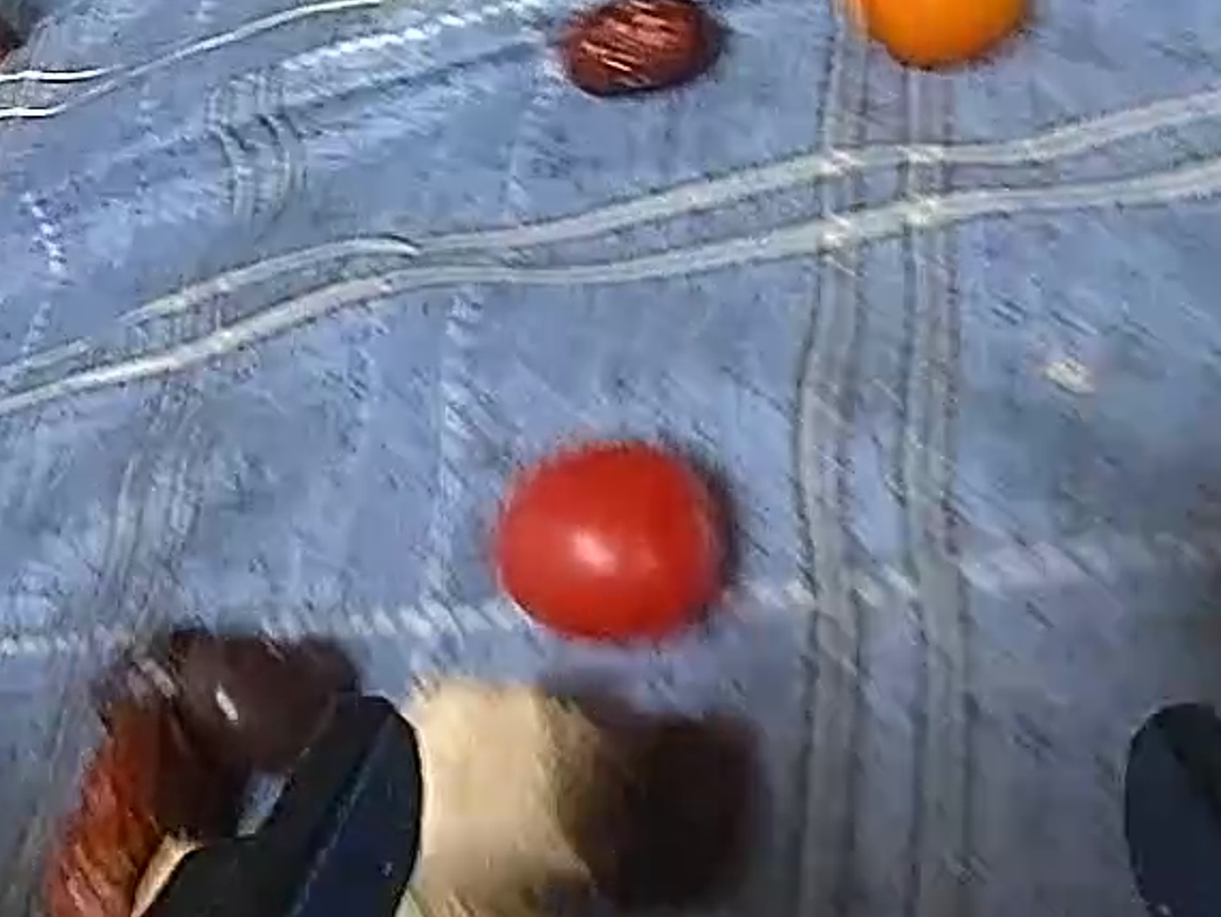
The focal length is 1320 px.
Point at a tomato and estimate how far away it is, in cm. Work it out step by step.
Location: (611, 543)
Edge pixels: (491, 543), (735, 543)
Apparent span = 735 - 491 = 244 px
Real span ~ 3.5 cm
Distance from the camera = focal length * real span / apparent span = 1320 * 3.5 / 244 = 18.9 cm
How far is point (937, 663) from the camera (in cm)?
17.2
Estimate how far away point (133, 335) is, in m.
0.291
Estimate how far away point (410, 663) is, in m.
0.205
